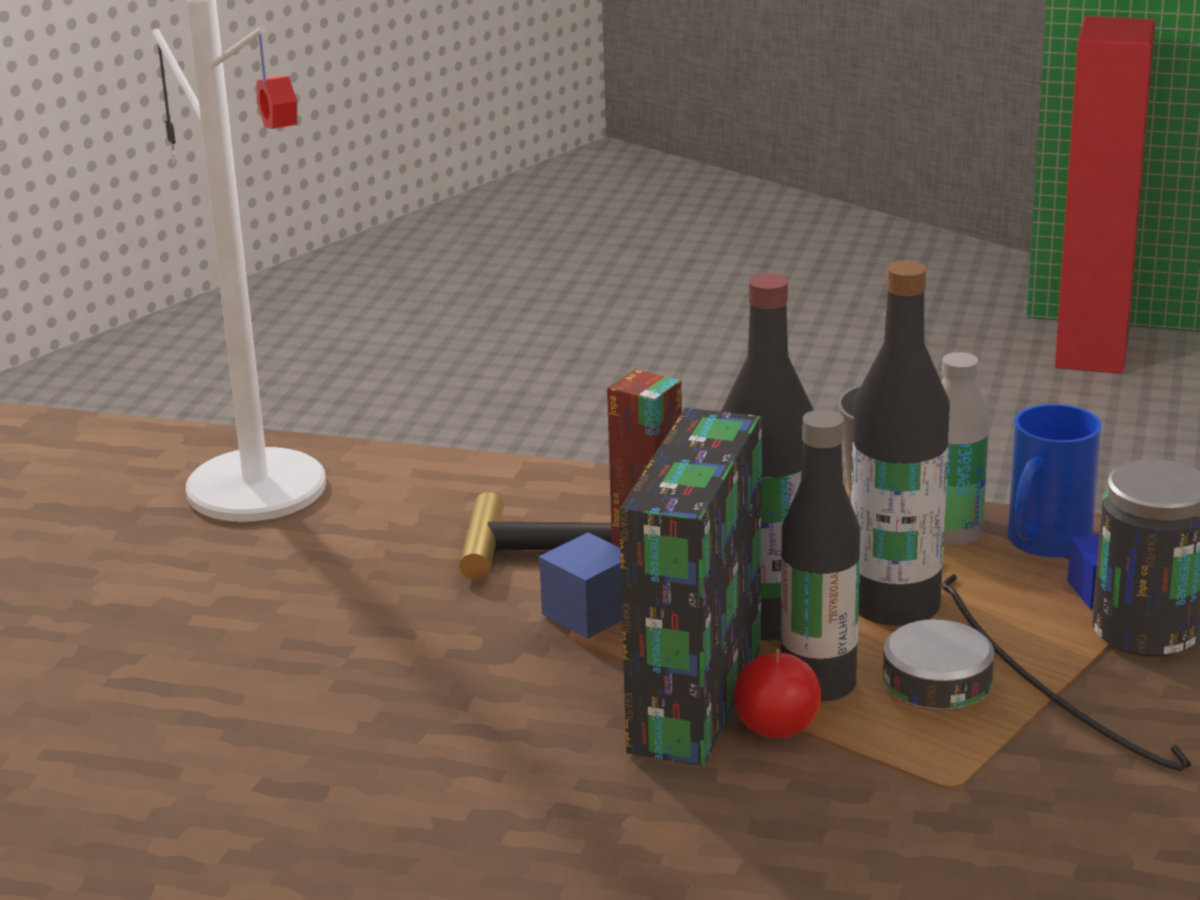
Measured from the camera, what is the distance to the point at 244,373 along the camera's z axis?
2.01 m

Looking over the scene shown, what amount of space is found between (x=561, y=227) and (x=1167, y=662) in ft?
11.39

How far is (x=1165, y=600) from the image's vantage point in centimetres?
174.0

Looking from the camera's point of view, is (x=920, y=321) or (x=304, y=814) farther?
(x=920, y=321)

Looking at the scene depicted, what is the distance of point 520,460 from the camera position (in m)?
2.11

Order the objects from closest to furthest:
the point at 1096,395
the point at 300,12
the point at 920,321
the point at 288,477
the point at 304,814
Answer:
1. the point at 304,814
2. the point at 920,321
3. the point at 288,477
4. the point at 1096,395
5. the point at 300,12

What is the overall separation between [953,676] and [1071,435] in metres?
0.33

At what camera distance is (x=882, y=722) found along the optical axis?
170.1 centimetres

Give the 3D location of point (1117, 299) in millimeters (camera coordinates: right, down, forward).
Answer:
(996, -290, 4275)

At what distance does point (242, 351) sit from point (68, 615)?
0.29m

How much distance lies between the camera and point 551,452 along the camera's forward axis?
4118 mm

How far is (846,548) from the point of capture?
1672mm

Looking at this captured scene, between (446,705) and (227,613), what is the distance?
244mm

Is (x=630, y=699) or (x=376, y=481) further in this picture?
(x=376, y=481)

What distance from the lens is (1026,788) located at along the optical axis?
162.4cm

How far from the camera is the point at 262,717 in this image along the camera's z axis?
1736mm

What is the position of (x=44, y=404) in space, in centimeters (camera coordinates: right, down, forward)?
(-109.2, -8.9, 436.6)
